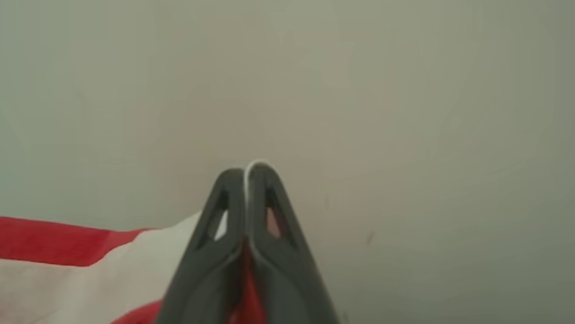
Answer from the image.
> Looking at this photo, what's the depth of pixel column 479, row 32?
Approximately 27.8 centimeters.
> distance from camera to pixel column 361, row 242?
I'd say 35.5 centimeters.
> Camera distance of pixel column 348, row 281?
I'd estimate 37.1 centimeters.
> So how far away from us is pixel column 546, row 112 in this picture?
Close to 28.0 centimeters.
> From the camera, how far is pixel column 398, row 91?
It's 30.6 centimeters away.
